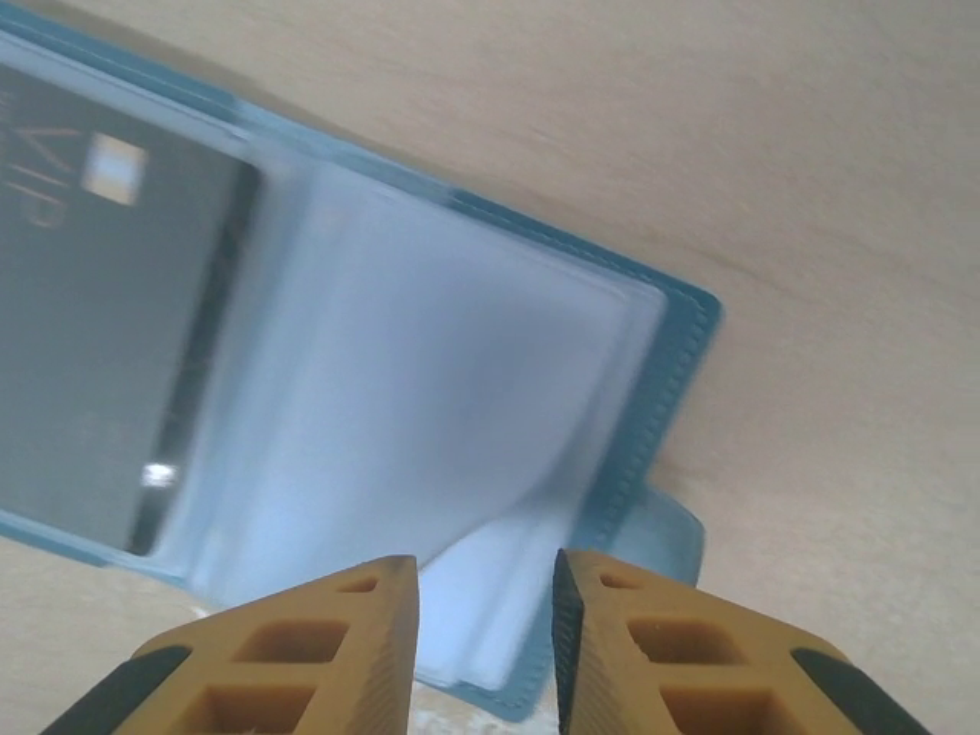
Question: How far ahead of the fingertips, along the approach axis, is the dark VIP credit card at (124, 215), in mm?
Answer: Along where the gripper points, the separation between its tips and the dark VIP credit card at (124, 215) is 46 millimeters.

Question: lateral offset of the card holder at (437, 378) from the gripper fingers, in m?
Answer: The lateral move that lines the hand up with the card holder at (437, 378) is 0.011 meters to the left.

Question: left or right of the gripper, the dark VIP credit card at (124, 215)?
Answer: To reach the dark VIP credit card at (124, 215), the hand has to go left.

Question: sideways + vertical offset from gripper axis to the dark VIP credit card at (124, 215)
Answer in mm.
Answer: Aligning the claw with the dark VIP credit card at (124, 215) in the end effector's frame takes 71 millimeters to the left and 46 millimeters up.

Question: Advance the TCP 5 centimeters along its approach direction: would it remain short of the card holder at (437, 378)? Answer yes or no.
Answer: no

